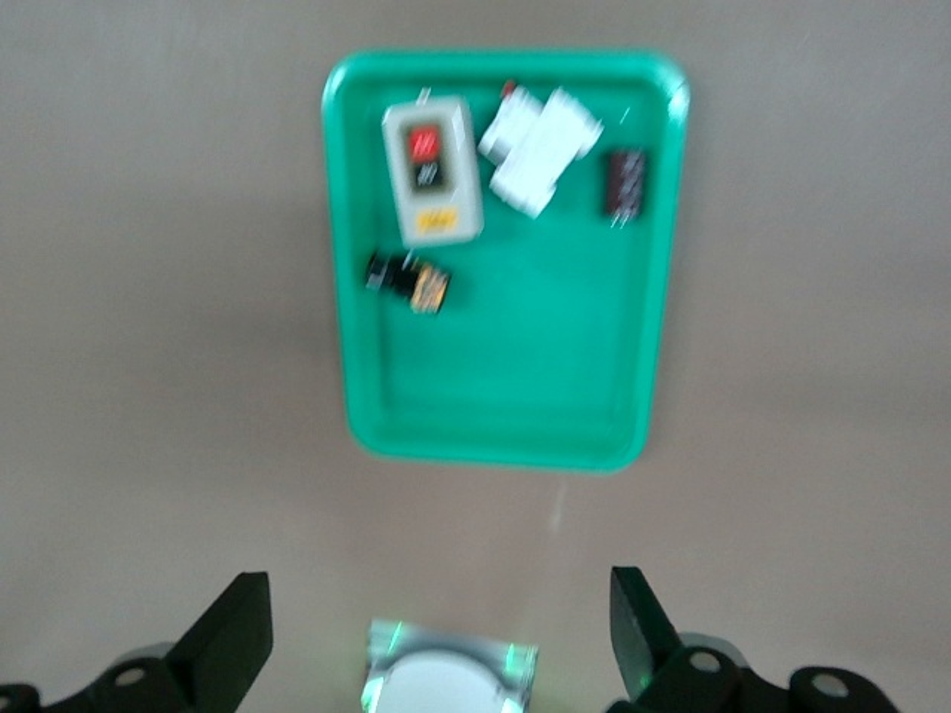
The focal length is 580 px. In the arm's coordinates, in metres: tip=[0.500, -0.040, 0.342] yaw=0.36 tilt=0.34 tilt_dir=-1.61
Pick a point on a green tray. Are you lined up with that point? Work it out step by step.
Green tray: pixel (532, 367)
Spot straight below the gripper: (522, 275)
Error right in the picture ≈ 0.009 m
Error up in the picture ≈ -0.083 m
Picture right, in the arm's axes = (cos(yaw), sin(yaw)) = (cos(0.36), sin(0.36)) = (0.936, 0.352)
Picture up, in the arm's axes = (-sin(yaw), cos(yaw)) = (-0.352, 0.936)
Move = error right × picture right + error up × picture up = 0.009 × (0.936, 0.352) + (-0.083) × (-0.352, 0.936) = (0.038, -0.075) m
New position = tip + move = (0.500, -0.040) + (0.038, -0.075) = (0.538, -0.115) m
Distance to move = √(0.038² + (-0.075)²) = 0.084 m
Lined up (within 0.02 m)? 0.084 ≥ 0.02, so no
